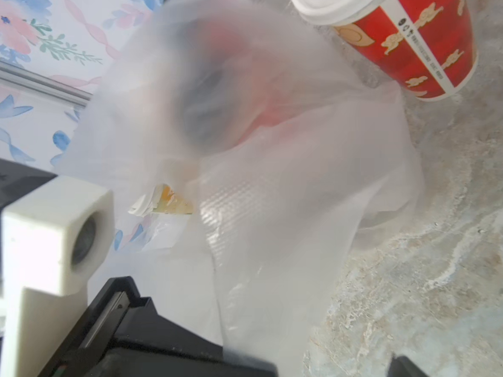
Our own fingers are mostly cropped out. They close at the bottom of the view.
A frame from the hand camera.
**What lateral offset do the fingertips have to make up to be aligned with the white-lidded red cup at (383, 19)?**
right by 7.3 centimeters

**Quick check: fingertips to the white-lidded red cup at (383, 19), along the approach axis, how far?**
14.2 centimeters

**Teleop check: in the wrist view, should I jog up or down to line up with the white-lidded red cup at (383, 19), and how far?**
up by 10.6 centimeters

